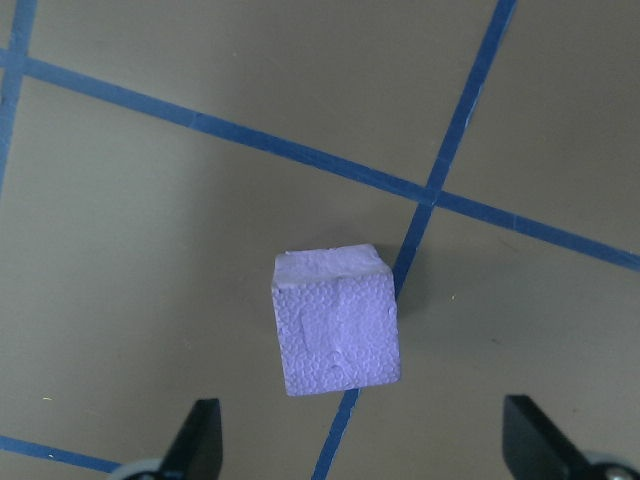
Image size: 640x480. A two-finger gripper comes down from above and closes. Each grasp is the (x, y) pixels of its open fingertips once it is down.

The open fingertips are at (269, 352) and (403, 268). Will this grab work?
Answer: Yes

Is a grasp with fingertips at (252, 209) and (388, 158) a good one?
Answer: No

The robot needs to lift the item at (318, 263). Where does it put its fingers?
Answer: [[261, 321], [408, 302]]

